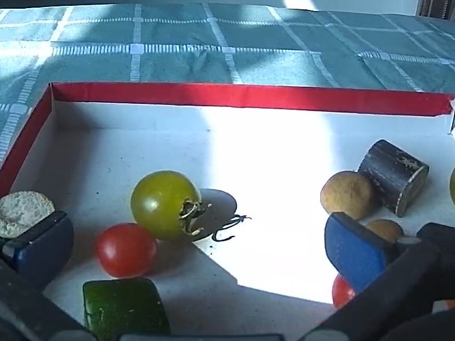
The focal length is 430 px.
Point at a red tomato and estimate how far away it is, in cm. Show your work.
Location: (126, 248)
Edge pixels: (95, 250), (156, 250)
Size in pixels = 156 - 95 = 61 px
Physical size ≈ 2.7 cm
Distance from the camera = focal length × physical size / size in pixels = 430 × 2.7 / 61 = 19.0 cm
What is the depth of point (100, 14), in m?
0.514
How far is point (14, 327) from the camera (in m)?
0.064
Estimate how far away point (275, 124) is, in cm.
29.8
